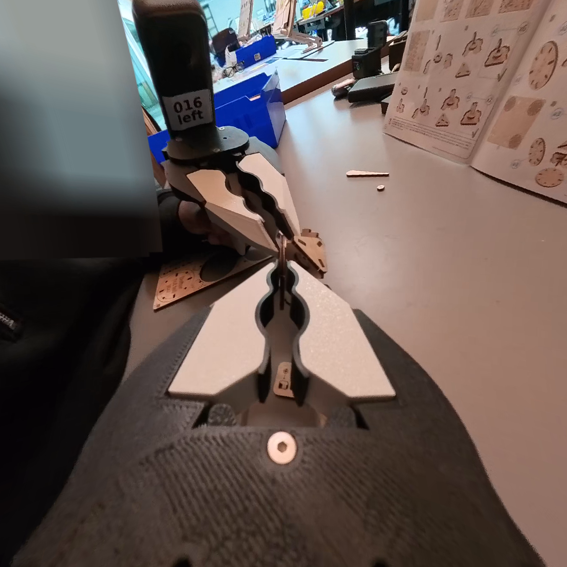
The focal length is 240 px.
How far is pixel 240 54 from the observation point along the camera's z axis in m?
1.64

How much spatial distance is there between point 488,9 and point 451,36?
0.132 ft

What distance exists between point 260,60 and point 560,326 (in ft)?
6.78

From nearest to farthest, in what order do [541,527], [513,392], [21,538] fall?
[541,527] → [513,392] → [21,538]

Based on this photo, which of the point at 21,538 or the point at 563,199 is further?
the point at 563,199

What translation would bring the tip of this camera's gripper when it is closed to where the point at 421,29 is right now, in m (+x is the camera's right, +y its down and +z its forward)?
(0.173, -0.303, 0.146)

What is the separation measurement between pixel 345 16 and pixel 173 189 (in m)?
1.72

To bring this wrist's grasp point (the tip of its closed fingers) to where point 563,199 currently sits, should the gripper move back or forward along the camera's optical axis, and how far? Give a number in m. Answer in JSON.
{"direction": "forward", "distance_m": 0.046}

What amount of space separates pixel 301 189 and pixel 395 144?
0.515ft

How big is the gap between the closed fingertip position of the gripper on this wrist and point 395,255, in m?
0.13

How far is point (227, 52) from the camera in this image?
165.3 cm

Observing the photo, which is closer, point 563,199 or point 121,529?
point 121,529

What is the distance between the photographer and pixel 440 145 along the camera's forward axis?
0.984 feet

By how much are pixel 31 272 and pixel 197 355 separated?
246 mm

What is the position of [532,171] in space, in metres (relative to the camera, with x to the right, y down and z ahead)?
(0.224, -0.101, 0.215)

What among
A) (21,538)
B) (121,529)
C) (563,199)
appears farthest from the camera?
(563,199)

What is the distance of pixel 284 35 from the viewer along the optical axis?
0.99 metres

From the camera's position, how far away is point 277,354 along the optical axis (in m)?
0.20

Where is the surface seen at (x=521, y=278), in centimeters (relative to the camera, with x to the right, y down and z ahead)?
(17.5, -0.3, 17.4)

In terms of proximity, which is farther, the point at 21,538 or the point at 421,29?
the point at 421,29

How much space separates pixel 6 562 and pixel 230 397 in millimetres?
236

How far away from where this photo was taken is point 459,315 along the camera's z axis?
0.17m

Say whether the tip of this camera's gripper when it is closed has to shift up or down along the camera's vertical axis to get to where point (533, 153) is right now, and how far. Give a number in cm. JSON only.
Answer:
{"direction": "up", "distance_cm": 10.1}

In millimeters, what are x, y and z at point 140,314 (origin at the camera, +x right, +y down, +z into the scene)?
(-177, 39, 294)

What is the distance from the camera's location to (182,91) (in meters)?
0.19

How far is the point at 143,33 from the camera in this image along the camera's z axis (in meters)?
0.15

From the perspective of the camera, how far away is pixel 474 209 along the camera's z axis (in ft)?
0.76
